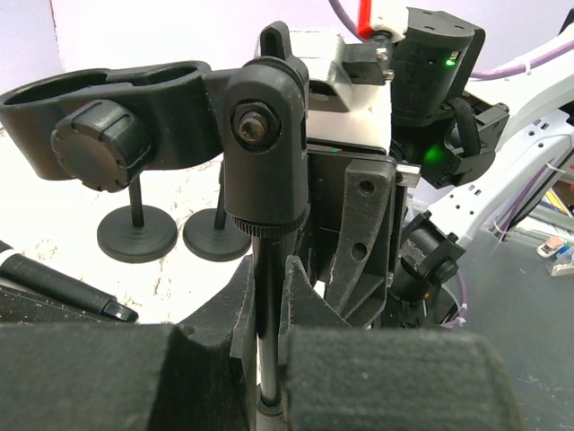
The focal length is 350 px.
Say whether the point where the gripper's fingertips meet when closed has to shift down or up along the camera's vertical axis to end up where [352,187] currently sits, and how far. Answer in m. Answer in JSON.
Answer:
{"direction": "up", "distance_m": 0.035}

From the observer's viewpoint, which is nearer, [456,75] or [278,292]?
[278,292]

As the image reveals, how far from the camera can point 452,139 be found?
0.899 ft

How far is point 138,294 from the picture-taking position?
459 millimetres

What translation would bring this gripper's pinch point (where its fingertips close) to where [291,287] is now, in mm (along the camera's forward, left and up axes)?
(-44, -7, -1)

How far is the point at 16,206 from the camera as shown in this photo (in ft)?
1.685

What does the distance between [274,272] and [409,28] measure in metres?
0.169

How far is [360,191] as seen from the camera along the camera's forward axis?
0.170 m

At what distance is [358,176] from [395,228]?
0.190ft

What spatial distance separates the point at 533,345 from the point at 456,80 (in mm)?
518

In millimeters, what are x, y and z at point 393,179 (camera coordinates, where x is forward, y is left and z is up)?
(168, -50, 20)

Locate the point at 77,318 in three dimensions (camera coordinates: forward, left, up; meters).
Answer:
(0.378, 0.231, -0.107)

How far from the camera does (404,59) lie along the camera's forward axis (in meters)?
0.209

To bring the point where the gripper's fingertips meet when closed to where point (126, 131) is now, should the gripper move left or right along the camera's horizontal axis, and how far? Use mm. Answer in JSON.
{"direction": "left", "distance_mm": 28}

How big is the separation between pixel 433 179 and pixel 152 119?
0.846ft

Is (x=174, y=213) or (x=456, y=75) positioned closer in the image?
(x=456, y=75)

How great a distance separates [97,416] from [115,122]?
6.2 cm

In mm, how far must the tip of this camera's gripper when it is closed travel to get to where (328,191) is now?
62

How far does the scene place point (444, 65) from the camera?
208mm

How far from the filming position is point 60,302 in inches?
15.91

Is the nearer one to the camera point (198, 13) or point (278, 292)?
point (278, 292)

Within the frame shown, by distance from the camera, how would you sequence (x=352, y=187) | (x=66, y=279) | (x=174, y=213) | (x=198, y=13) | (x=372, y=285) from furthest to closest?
(x=198, y=13) → (x=174, y=213) → (x=66, y=279) → (x=372, y=285) → (x=352, y=187)

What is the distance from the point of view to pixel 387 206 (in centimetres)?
17.9

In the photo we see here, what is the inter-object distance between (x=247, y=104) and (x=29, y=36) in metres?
0.843

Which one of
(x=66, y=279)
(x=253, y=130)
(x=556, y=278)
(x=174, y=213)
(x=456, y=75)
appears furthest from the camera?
(x=556, y=278)

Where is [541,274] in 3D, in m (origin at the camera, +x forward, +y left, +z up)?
(0.715, -0.517, -0.112)

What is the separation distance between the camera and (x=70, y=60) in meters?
0.759
